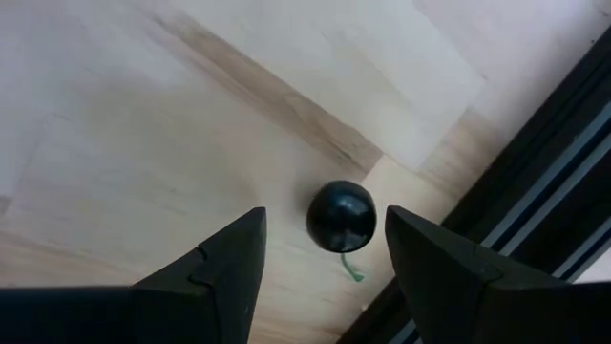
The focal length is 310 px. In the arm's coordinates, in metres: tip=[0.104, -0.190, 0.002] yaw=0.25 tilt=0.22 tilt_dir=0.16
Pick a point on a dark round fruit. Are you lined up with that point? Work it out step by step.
Dark round fruit: at (341, 217)
Spot straight below the gripper: (334, 224)
Offset right in the image ~ 0.001 m
Offset up in the image ~ 0.005 m
Image right, in the arm's axes = (cos(yaw), sin(yaw)) = (cos(0.25), sin(0.25)) = (0.969, 0.247)
Image up, in the arm's axes = (-sin(yaw), cos(yaw)) = (-0.247, 0.969)
Move = offset right * image right + offset up * image up = 0.001 * (0.969, 0.247) + 0.005 * (-0.247, 0.969) = (0.000, 0.005) m
Goal = tip + move = (0.104, -0.190) + (0.000, 0.005) = (0.104, -0.185) m
Length of the move = sqrt(0.000**2 + 0.005**2) = 0.005 m
Lined up (within 0.02 m)? 0.005 < 0.02, so yes
